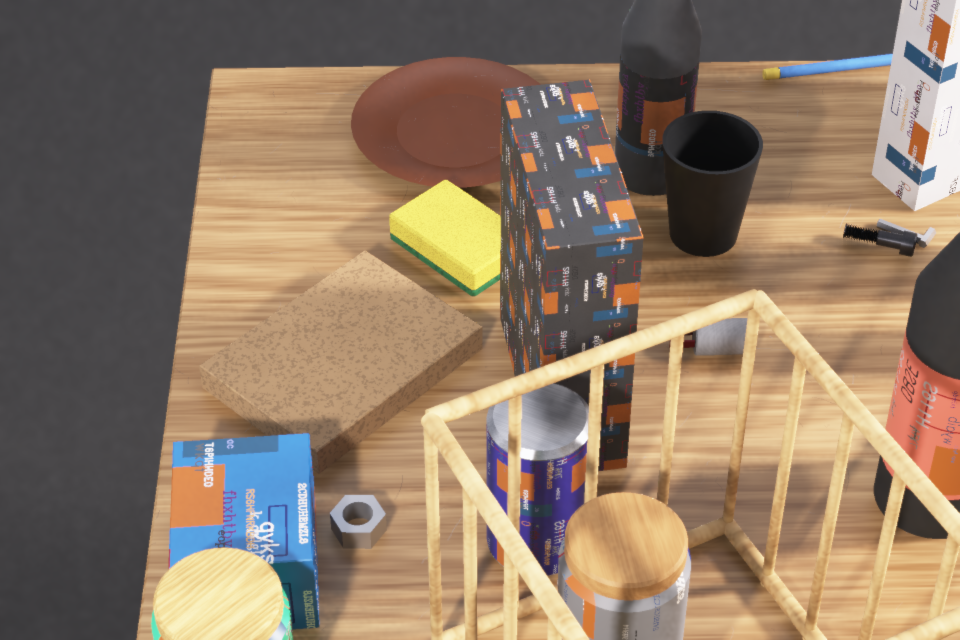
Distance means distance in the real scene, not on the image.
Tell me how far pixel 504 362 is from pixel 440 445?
0.353 metres

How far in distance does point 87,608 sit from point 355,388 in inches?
44.78

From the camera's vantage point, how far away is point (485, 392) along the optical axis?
3.620 ft

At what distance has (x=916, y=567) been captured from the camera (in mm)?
1293

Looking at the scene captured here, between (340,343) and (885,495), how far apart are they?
393 millimetres

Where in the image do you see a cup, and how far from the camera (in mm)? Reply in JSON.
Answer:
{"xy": [708, 195], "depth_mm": 1453}

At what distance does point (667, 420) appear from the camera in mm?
1199

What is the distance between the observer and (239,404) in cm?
138.1

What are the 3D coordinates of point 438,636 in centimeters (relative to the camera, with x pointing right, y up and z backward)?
(-2.6, -19.7, -123.1)

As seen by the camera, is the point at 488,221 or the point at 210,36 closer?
the point at 488,221

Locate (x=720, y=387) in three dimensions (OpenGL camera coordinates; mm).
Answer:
(171, -48, -1409)

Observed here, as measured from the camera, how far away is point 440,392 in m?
1.407

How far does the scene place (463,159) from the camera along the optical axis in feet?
5.199

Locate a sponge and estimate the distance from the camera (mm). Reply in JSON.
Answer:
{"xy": [451, 236], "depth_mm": 1486}

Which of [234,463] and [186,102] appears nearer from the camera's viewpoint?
[234,463]

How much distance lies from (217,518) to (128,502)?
132.2 centimetres

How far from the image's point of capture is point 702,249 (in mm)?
1501

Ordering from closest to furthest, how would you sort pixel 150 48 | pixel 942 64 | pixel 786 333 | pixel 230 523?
pixel 786 333 < pixel 230 523 < pixel 942 64 < pixel 150 48

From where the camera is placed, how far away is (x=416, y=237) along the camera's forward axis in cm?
149.2
